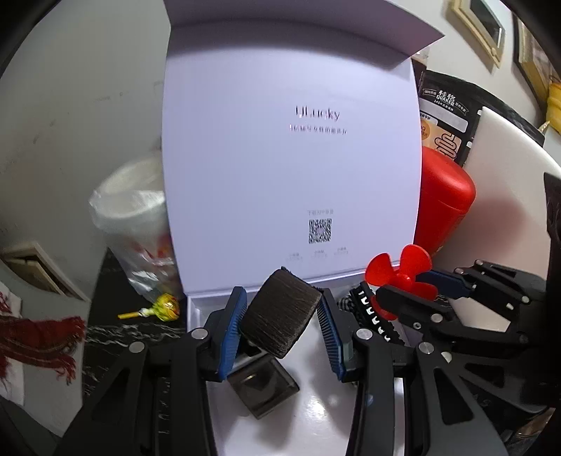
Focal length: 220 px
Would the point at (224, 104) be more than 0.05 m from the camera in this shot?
Yes.
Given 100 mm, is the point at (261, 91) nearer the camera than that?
No.
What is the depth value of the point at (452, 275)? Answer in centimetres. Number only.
11.5
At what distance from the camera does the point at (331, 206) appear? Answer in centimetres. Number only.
16.1
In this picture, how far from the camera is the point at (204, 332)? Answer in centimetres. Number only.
7.7
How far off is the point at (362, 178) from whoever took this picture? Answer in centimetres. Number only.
15.9
